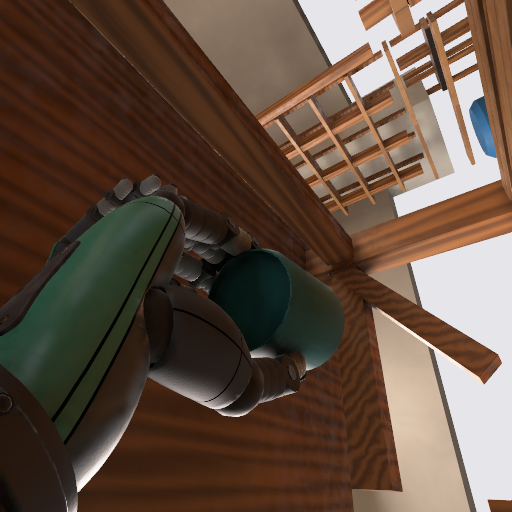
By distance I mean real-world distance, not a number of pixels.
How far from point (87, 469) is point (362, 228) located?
3.85 m

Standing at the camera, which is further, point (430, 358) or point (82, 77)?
point (430, 358)

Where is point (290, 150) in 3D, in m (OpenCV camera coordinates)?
(0.310, -0.948, 3.049)

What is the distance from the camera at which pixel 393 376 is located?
2.77 m

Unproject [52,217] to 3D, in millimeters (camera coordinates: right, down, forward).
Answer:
(-314, -59, 524)

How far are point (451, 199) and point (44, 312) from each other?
3.848 ft

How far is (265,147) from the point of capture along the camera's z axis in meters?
0.82

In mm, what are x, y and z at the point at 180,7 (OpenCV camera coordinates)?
(-626, -2061, 2813)

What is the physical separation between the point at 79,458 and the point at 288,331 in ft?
0.35

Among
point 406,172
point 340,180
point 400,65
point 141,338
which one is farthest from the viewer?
point 340,180

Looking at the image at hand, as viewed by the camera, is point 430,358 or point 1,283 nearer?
point 1,283

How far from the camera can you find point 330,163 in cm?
354.1

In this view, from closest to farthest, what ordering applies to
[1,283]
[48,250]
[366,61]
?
[1,283] → [48,250] → [366,61]

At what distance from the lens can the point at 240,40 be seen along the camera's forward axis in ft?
9.82

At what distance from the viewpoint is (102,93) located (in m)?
0.69

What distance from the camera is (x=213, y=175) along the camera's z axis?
0.94 m

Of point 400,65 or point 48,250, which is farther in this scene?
point 400,65

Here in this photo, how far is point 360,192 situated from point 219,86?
295.4 centimetres

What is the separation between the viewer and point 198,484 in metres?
0.58

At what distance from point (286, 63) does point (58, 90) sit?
299.6 centimetres

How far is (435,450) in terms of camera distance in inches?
92.97

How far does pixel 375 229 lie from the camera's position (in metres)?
1.15

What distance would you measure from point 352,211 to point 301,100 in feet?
5.42
